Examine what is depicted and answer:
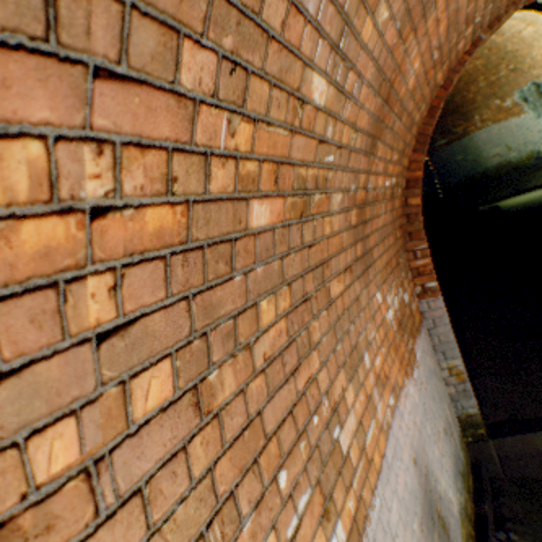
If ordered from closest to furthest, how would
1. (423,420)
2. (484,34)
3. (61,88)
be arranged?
(61,88) → (423,420) → (484,34)

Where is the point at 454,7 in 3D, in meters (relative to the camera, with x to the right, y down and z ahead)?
(1.14, -1.64, 3.48)

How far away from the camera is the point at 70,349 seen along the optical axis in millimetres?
699

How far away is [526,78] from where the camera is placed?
1662 cm

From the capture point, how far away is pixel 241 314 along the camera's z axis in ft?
4.26

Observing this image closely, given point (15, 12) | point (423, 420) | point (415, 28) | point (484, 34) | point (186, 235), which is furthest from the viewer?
point (484, 34)

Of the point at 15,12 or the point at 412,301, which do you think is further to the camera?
the point at 412,301

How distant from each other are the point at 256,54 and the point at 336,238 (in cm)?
127

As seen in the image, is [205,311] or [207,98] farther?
[205,311]

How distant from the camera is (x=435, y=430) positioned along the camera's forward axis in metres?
4.18

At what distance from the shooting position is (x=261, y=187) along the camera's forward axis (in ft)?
4.52

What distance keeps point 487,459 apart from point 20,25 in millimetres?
5960

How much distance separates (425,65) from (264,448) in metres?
3.24

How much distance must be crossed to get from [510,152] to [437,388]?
15136 mm

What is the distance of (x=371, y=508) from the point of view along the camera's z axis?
2.15 m

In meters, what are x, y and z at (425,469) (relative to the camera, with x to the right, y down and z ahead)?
(0.99, 1.30, 3.39)

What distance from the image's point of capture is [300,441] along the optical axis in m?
1.61

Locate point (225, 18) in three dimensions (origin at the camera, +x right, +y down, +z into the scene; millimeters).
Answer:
(-90, -471, 1004)

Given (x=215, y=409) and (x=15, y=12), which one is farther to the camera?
(x=215, y=409)

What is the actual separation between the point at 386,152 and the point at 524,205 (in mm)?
9588

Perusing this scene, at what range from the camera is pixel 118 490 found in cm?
78

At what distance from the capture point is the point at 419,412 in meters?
3.76

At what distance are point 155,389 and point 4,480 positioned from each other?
0.32 m
